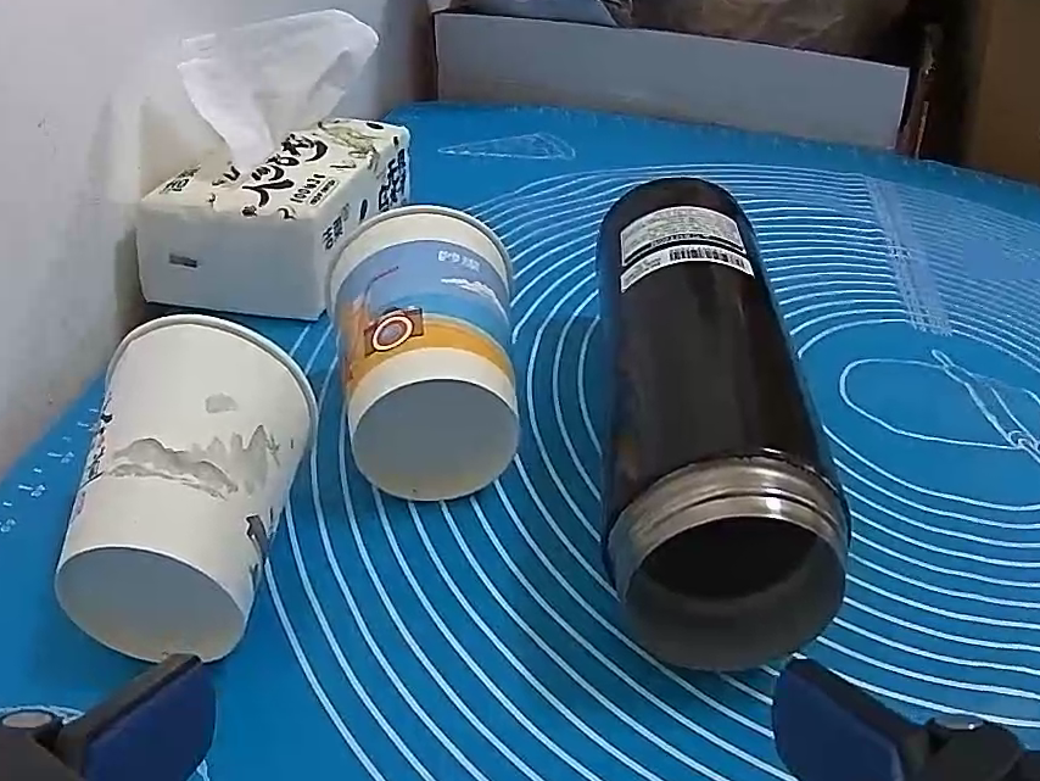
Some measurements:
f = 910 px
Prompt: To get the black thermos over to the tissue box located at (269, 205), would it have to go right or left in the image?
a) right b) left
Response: b

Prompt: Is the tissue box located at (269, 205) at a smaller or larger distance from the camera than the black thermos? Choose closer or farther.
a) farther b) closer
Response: a

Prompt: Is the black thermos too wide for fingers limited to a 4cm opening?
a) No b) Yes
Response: b

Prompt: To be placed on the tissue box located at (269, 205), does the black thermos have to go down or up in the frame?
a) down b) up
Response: b

